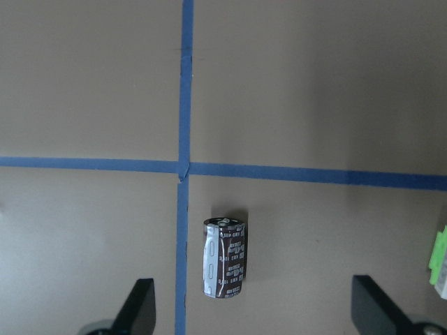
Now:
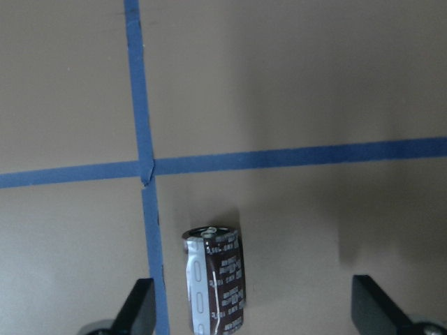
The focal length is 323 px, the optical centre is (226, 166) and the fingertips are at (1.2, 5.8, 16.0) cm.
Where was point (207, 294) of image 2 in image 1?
[217, 266]
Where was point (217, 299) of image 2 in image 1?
[223, 270]
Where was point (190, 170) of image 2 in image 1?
[215, 174]
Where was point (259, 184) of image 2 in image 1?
[267, 192]
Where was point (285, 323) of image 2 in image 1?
[272, 297]
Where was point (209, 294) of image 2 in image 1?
[218, 266]
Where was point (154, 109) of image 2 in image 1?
[195, 124]
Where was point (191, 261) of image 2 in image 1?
[208, 241]
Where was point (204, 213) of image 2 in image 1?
[223, 207]
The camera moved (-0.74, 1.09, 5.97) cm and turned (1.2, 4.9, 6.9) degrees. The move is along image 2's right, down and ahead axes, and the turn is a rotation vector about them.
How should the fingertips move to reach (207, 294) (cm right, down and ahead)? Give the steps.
Same point in image 1: (217, 266)
Lens distortion: small
Without the rotation = (217, 266) rotated by (-1.2, -4.9, -6.9) degrees = (202, 276)
Shift in y = 276 - 294 = -18 px
Pixels from centre = 276 - 166 = 110 px
Depth = (focal length * move down - pixels from centre * move ahead) / shift = (323 * 1.09 - 110 * 5.97) / (-18) = (352.07 - 656.7) / (-18) = -304.63 / (-18) = 16.9 cm
Right of the camera = (x - centre x) * depth / focal length = (207 - 226) * 16.9 / 323 = -1.0 cm
Down from the camera = (y - centre y) * depth / focal length = (294 - 166) * 16.9 / 323 = 6.7 cm
Offset = (right, down, depth) - fingertips = (-1.0, 6.7, 16.9) - (1.2, 5.8, 16.0) = (-2.2, 0.9, 0.9) cm
Between the fingers? maybe
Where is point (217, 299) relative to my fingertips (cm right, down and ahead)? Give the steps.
Same point in image 1: (223, 270)
Lens distortion: small
Without the rotation = (223, 270) rotated by (-1.2, -4.9, -6.9) degrees = (208, 279)
Shift in y = 279 - 299 = -20 px
Pixels from centre = 279 - 166 = 113 px
Depth = (focal length * move down - pixels from centre * move ahead) / shift = (323 * 1.09 - 113 * 5.97) / (-20) = (352.07 - 674.61) / (-20) = -322.54 / (-20) = 16.1 cm
Right of the camera = (x - centre x) * depth / focal length = (217 - 226) * 16.1 / 323 = -0.4 cm
Down from the camera = (y - centre y) * depth / focal length = (299 - 166) * 16.1 / 323 = 6.6 cm
Offset = (right, down, depth) - fingertips = (-0.4, 6.6, 16.1) - (1.2, 5.8, 16.0) = (-1.6, 0.8, 0.1) cm
Between the fingers? yes
